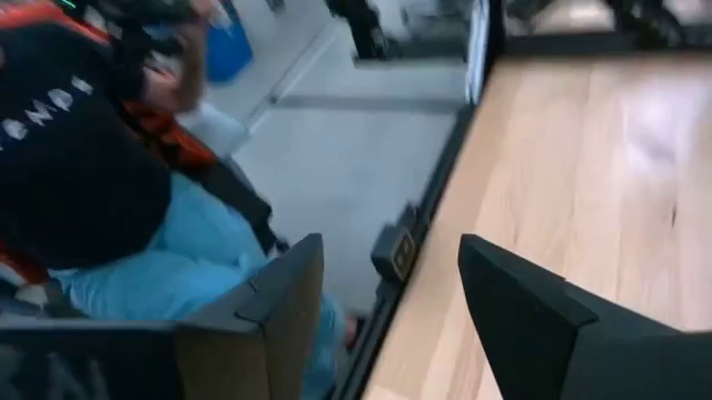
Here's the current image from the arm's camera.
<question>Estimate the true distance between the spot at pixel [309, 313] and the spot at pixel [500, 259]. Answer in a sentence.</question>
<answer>Between the spot at pixel [309, 313] and the spot at pixel [500, 259], the distance is 5.1 cm.</answer>
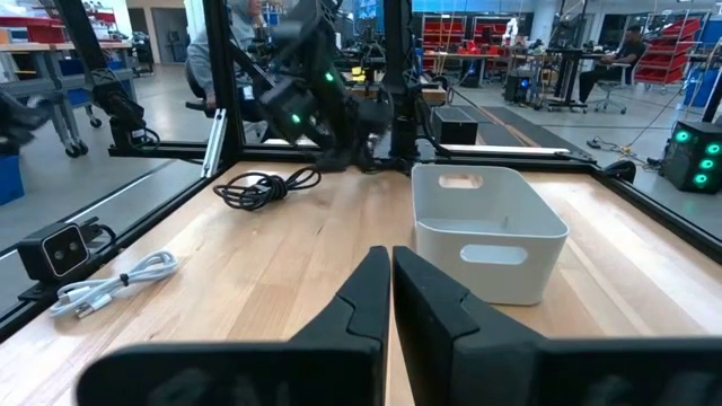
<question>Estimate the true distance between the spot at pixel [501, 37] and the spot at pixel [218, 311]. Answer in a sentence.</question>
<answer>Between the spot at pixel [501, 37] and the spot at pixel [218, 311], the distance is 506.7 cm.</answer>
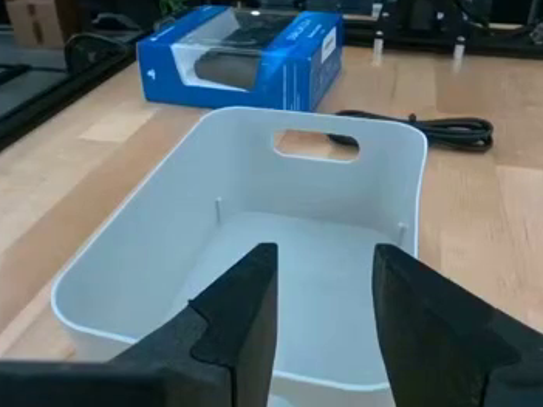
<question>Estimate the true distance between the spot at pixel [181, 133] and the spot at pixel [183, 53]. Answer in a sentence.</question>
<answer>Between the spot at pixel [181, 133] and the spot at pixel [183, 53], the distance is 9.5 cm.</answer>
